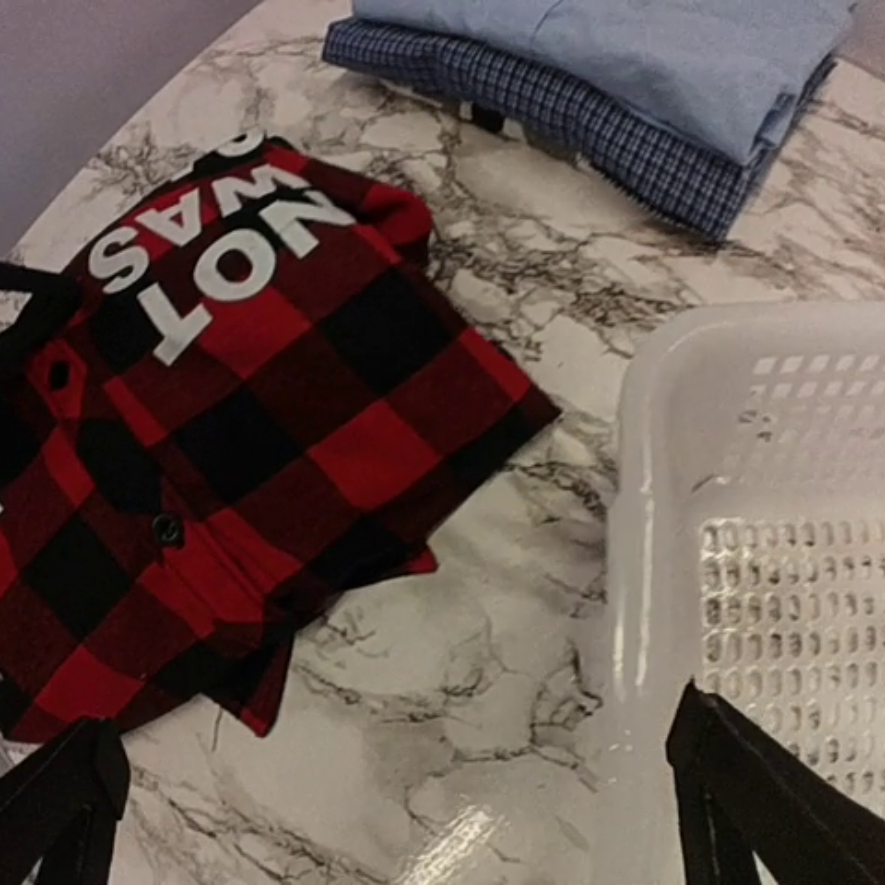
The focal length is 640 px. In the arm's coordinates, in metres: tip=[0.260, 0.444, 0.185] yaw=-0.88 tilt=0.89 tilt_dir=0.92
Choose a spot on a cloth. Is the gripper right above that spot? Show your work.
Cloth: pixel (244, 437)
Spot straight below the gripper: (493, 714)
Offset right in the picture ≈ -0.079 m
Offset up in the picture ≈ 0.103 m
Picture right, in the arm's axes = (cos(yaw), sin(yaw)) = (cos(-0.88), sin(-0.88)) = (0.637, -0.771)
Picture up, in the arm's axes = (-sin(yaw), cos(yaw)) = (0.771, 0.637)
Move = offset right * picture right + offset up * picture up = -0.079 * (0.637, -0.771) + 0.103 * (0.771, 0.637) = (0.029, 0.127) m
New position = tip + move = (0.260, 0.444) + (0.029, 0.127) = (0.289, 0.571) m
Distance to move = sqrt(0.029^2 + 0.127^2) = 0.130 m
Lined up (within 0.02 m)? 0.130 >= 0.02, so no
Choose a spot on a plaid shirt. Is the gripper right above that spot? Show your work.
Plaid shirt: pixel (692, 185)
Spot straight below the gripper: (493, 714)
Offset right in the picture ≈ 0.123 m
Offset up in the picture ≈ 0.229 m
Picture right, in the arm's axes = (cos(yaw), sin(yaw)) = (cos(-0.88), sin(-0.88)) = (0.637, -0.771)
Picture up, in the arm's axes = (-sin(yaw), cos(yaw)) = (0.771, 0.637)
Move = offset right * picture right + offset up * picture up = 0.123 * (0.637, -0.771) + 0.229 * (0.771, 0.637) = (0.255, 0.051) m
New position = tip + move = (0.260, 0.444) + (0.255, 0.051) = (0.515, 0.495) m
Distance to move = sqrt(0.255^2 + 0.051^2) = 0.260 m
Lined up (within 0.02 m)? 0.260 >= 0.02, so no
